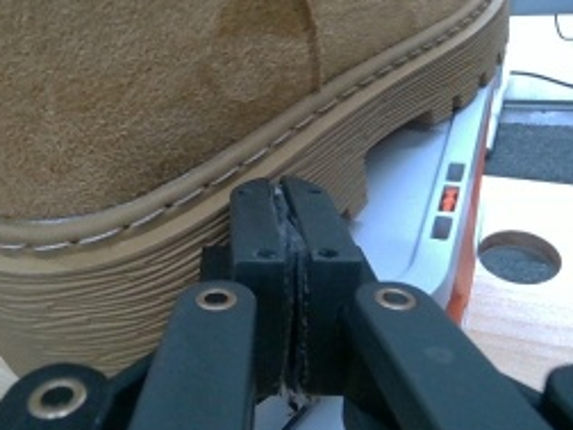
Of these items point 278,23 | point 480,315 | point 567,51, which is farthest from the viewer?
point 567,51

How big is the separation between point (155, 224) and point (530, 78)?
6.079 feet

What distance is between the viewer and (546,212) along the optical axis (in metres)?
0.383

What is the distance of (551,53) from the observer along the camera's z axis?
179.6 cm

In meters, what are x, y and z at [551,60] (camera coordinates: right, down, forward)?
(0.899, -0.532, 1.765)

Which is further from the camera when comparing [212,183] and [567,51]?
[567,51]

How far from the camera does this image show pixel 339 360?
0.081 metres

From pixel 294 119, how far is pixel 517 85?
5.811 ft

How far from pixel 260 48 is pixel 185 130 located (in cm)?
2.7

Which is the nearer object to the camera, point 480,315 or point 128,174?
point 128,174

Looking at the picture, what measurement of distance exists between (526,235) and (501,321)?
0.081 metres

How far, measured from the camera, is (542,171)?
4.469 ft

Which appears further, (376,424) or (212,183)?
(212,183)

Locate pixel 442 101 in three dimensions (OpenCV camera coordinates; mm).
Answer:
(54, -40, 179)

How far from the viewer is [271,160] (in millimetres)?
126

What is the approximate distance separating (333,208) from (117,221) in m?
0.050

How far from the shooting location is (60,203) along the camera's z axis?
0.107m

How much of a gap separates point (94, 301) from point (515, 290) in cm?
29.5

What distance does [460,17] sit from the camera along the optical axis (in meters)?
0.177

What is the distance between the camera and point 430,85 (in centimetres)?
16.9

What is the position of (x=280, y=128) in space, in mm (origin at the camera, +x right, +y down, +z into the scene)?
(-2, -23, 130)

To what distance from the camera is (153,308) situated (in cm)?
10.1

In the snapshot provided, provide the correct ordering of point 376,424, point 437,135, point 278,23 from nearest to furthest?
point 376,424 → point 278,23 → point 437,135
